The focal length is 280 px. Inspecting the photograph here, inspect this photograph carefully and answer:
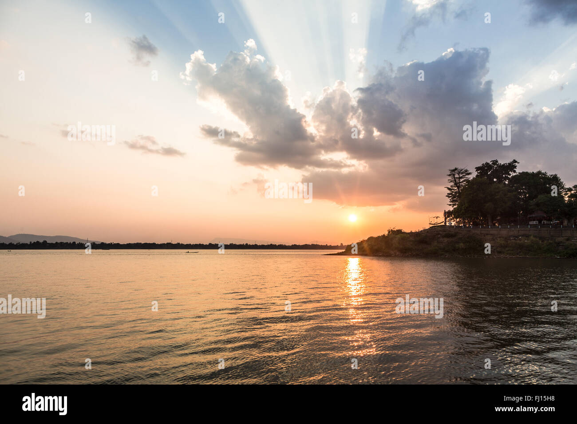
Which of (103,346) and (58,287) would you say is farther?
(58,287)

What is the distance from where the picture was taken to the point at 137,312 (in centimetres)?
2253

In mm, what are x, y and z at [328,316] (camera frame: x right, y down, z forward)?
(3020, 7913, 21188)

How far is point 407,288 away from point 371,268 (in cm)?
3225

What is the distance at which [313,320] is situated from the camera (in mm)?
19656

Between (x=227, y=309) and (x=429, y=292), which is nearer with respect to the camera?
(x=227, y=309)

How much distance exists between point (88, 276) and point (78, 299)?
27196mm

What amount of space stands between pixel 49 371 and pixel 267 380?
9439 millimetres

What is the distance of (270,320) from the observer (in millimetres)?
19734

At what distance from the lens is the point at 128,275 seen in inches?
2109

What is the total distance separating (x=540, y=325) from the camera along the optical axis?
18.1 meters

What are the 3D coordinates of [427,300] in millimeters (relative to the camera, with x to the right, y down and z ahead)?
(13166, 8448, 26453)

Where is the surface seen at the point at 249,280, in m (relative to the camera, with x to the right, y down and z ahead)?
(-6.25, 11.11, 44.88)

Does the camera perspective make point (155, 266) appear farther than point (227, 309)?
Yes

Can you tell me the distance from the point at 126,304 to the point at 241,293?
11.5m

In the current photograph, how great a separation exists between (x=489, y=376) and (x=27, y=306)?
111ft

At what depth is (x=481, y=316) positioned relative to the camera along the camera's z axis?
20844 mm

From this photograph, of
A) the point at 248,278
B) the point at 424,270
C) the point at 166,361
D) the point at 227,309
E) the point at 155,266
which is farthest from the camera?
the point at 155,266

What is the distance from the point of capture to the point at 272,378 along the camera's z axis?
10.6 metres

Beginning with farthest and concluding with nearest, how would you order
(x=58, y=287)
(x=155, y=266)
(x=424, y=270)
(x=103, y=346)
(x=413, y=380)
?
(x=155, y=266) > (x=424, y=270) > (x=58, y=287) > (x=103, y=346) > (x=413, y=380)

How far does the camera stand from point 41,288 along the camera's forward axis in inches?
1380

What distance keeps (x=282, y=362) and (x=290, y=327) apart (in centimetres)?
567

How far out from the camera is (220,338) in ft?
52.0
